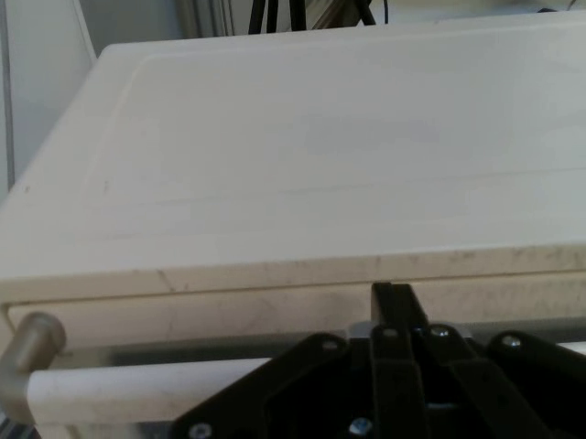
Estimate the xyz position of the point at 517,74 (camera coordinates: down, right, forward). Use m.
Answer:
(-0.099, 0.153, 0.381)

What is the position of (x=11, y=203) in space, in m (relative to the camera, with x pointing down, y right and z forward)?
(-0.008, -0.148, 0.293)

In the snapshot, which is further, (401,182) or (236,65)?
(236,65)

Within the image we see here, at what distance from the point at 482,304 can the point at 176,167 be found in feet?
0.581

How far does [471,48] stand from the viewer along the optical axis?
1.398ft

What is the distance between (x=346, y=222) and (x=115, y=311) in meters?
0.115

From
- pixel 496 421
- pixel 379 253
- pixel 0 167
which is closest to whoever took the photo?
pixel 496 421

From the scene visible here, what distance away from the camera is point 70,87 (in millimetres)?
746

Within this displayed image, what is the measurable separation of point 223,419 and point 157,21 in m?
1.017

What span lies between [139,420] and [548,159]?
0.771 ft

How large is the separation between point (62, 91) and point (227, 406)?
2.332ft

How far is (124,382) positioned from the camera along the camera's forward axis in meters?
0.220

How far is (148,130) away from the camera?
1.155 ft

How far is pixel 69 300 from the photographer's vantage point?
0.256 m

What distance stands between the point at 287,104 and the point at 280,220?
5.06 inches

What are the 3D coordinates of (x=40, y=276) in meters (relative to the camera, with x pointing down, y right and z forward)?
(0.026, -0.112, 0.247)

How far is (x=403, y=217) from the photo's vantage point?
26.2cm

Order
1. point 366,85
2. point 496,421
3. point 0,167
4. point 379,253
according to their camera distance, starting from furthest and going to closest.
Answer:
1. point 0,167
2. point 366,85
3. point 379,253
4. point 496,421

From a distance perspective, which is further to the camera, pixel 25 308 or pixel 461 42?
pixel 461 42

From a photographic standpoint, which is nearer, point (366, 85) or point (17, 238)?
point (17, 238)

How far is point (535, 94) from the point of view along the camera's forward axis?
1.164 ft

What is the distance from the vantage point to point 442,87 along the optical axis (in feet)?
1.226

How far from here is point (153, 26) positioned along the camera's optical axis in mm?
994
